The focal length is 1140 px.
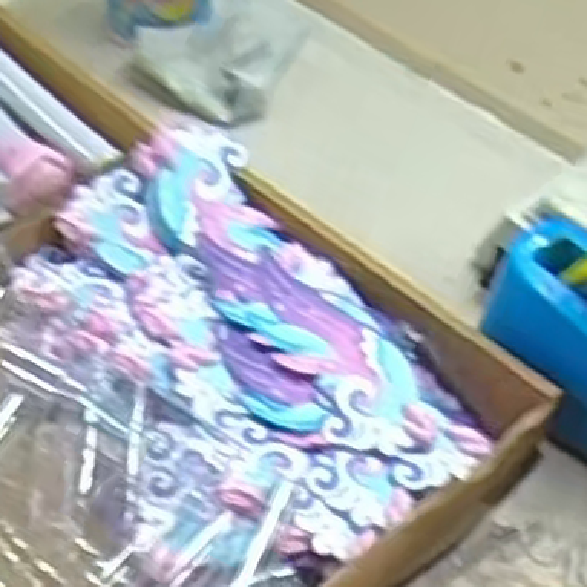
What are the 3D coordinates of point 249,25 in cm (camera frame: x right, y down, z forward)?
(-3.9, -22.4, 97.7)

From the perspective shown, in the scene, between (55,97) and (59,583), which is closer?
(59,583)

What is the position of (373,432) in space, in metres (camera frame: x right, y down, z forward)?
(0.047, 0.083, 0.686)

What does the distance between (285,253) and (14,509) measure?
0.26 m

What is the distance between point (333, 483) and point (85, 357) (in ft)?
0.55

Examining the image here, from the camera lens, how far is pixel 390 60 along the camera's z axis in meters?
1.00

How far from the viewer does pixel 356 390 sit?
0.70m

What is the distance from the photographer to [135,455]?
0.65 meters

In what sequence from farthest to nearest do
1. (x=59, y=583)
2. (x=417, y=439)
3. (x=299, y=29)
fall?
(x=299, y=29) → (x=417, y=439) → (x=59, y=583)

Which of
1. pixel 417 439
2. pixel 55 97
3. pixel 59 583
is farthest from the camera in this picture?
pixel 55 97

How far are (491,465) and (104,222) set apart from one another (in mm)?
301

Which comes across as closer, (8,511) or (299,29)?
(8,511)

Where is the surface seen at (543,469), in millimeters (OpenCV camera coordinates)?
(154, 110, 728)

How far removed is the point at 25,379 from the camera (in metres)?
0.66

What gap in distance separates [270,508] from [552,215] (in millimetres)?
278

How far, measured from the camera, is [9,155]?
0.81 metres

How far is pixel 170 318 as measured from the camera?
730 millimetres

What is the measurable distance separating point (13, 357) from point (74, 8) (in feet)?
1.60

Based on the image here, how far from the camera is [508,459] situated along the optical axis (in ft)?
2.29

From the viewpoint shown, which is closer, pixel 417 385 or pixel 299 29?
pixel 417 385

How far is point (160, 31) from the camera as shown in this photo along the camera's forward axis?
3.106 ft

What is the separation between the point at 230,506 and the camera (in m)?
0.64

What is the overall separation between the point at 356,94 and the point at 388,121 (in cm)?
4.0
